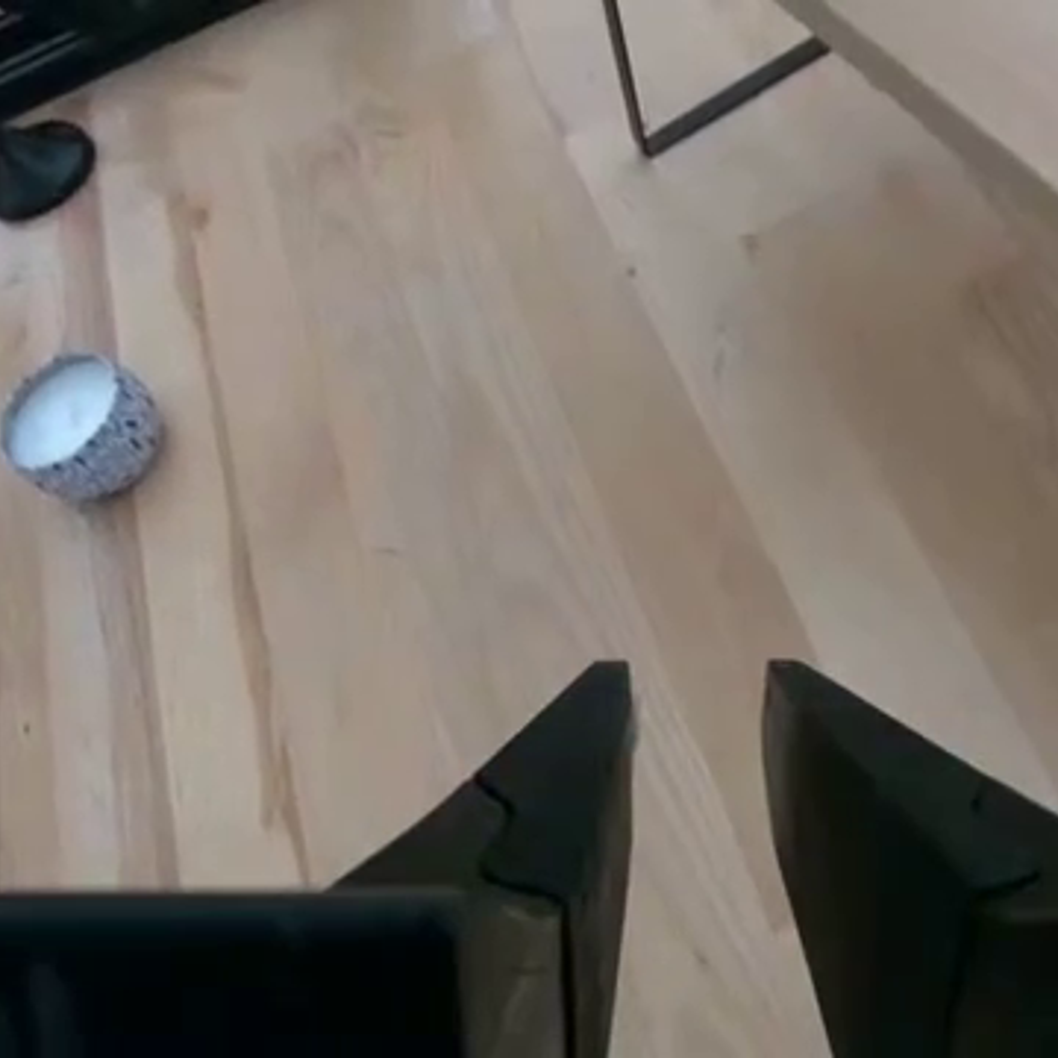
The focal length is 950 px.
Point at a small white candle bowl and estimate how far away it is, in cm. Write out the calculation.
Pixel: (80, 424)
Edge pixels: (18, 386), (145, 470)
Apparent size = √((145 - 18)² + (470 - 386)²) = 152 px
Physical size ≈ 6.7 cm
Distance = focal length · physical size / apparent size = 950 · 6.7 / 152 = 41.9 cm
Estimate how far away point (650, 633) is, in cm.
33.1
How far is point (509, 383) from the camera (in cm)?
39.2
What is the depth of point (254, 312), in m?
0.445
